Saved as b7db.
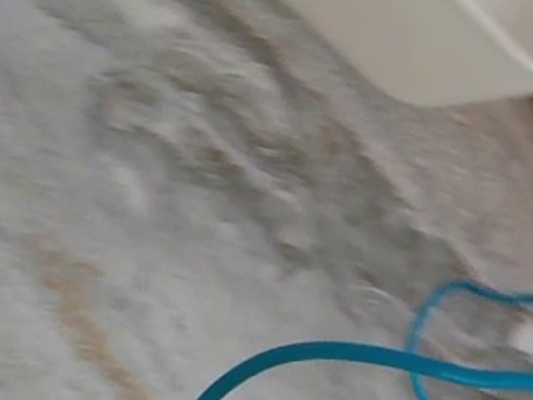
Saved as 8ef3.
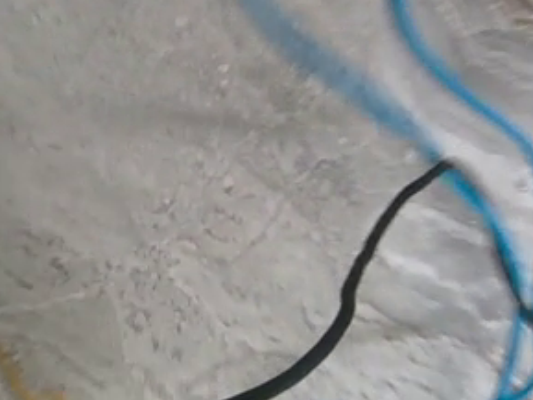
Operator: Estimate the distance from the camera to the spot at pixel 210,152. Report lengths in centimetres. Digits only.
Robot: 12.4
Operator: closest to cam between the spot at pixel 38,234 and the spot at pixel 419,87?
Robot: spot at pixel 38,234
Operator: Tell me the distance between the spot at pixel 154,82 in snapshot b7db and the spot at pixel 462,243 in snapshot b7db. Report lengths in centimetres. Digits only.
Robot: 15.4
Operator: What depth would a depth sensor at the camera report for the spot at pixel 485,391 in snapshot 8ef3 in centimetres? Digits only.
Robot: 15.3
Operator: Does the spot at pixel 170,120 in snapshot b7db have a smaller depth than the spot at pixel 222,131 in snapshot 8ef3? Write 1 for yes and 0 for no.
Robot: 0
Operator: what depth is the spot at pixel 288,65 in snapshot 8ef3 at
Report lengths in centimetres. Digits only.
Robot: 12.9
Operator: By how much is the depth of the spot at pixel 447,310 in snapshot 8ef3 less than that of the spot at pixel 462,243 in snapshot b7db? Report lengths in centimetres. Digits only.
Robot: 17.5
